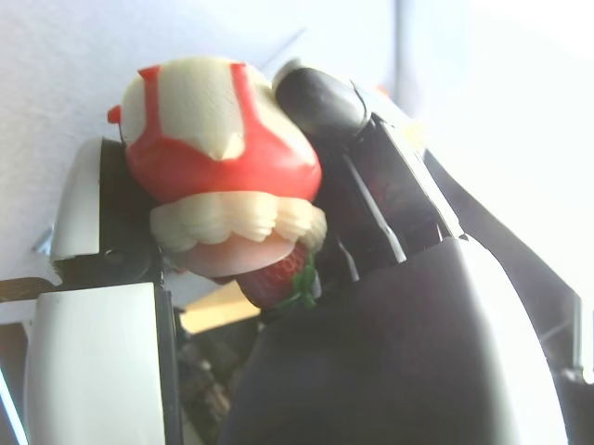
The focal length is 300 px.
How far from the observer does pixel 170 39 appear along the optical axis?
0.761 ft

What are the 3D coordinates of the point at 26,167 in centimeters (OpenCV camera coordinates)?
(-23.4, -5.6, 24.0)

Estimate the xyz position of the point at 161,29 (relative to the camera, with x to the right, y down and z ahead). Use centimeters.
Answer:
(-11.5, -15.3, 22.2)

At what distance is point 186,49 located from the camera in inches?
9.69

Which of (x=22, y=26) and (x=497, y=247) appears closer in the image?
(x=22, y=26)

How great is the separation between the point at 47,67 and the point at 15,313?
0.331m

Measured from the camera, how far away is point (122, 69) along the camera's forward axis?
0.228 meters

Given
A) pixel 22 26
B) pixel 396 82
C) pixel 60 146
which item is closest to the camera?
pixel 22 26

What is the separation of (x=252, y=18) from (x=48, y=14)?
146mm

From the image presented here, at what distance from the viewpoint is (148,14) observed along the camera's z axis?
0.687 feet

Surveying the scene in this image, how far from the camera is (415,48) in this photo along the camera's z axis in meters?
0.406

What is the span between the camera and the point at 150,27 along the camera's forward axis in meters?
0.217

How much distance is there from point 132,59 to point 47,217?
17.8cm

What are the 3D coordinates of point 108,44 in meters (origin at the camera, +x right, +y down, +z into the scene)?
(-0.146, -0.134, 0.208)

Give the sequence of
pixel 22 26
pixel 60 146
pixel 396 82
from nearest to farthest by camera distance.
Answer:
1. pixel 22 26
2. pixel 60 146
3. pixel 396 82

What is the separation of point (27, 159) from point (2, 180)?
0.026 meters

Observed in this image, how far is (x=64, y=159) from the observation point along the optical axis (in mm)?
256

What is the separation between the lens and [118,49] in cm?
21.5

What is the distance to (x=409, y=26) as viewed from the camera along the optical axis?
381mm

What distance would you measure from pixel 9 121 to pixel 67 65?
2.30 inches

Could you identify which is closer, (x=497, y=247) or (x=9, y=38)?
(x=9, y=38)

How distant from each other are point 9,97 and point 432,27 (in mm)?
410
